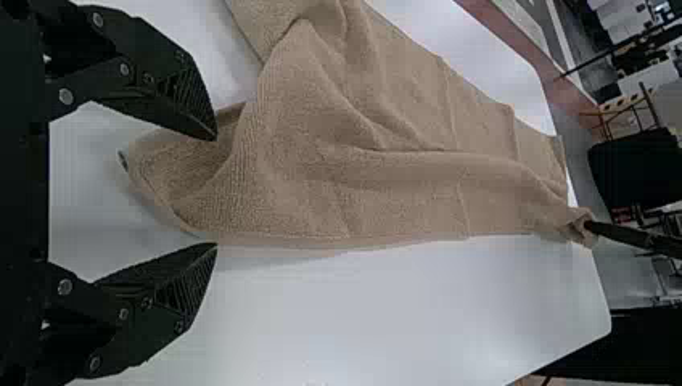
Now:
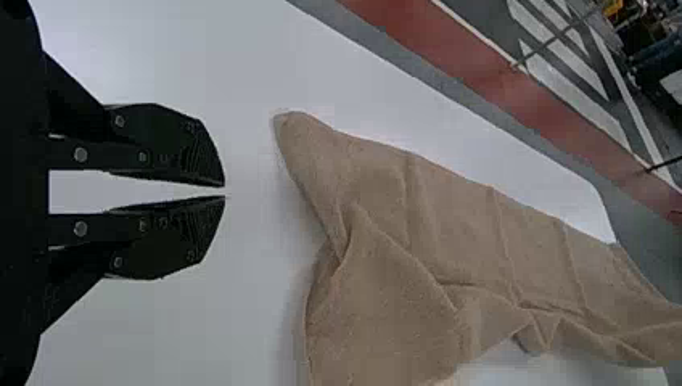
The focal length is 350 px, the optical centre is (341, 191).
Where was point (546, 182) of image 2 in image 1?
[490, 60]
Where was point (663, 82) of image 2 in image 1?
out of view
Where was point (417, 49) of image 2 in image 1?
out of view
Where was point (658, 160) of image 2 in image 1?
[571, 65]
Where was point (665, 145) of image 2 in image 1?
[577, 50]
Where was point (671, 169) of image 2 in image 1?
[581, 74]
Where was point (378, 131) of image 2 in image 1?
out of view
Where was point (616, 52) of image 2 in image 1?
out of view
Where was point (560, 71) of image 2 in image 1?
out of view
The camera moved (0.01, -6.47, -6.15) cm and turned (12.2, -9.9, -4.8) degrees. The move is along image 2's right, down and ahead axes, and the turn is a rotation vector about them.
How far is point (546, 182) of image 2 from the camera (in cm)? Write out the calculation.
In image 1: (490, 60)
Lens distortion: small
Without the rotation = (490, 60) rotated by (-12.2, 9.9, 4.8) degrees = (566, 147)
Shift in y = 147 - 182 = -35 px
Pixels from centre = 147 - 191 = -44 px
Depth = (focal length · move down - pixels from centre · move ahead) / shift = (350 · (-6.47) - (-44) · (-6.15)) / (-35) = (-2264.5 - 270.6) / (-35) = -2535.1 / (-35) = 72.4 cm
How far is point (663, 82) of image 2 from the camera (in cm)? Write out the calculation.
In image 1: out of view, so can't triangulate
Estimated depth ≈ 635.5 cm
